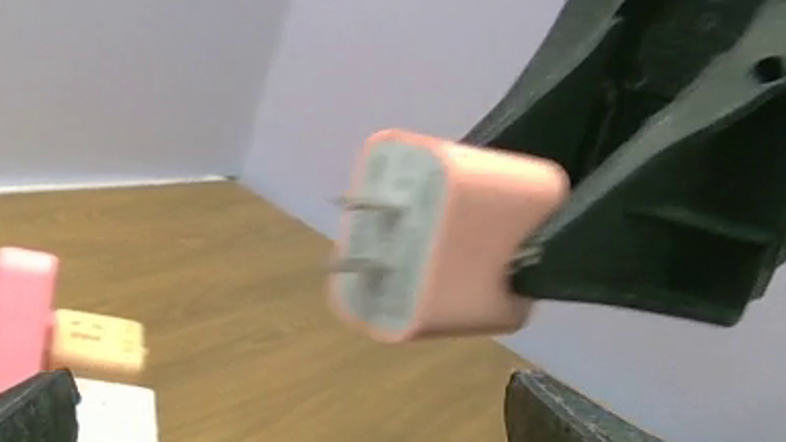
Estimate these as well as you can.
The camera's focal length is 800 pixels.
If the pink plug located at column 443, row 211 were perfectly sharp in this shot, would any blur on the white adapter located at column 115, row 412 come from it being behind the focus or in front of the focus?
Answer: Behind the focus
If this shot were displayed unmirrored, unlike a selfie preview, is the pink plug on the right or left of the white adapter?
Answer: Right
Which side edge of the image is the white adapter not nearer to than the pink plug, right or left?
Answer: Right
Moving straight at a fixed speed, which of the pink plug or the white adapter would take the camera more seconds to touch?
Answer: The white adapter
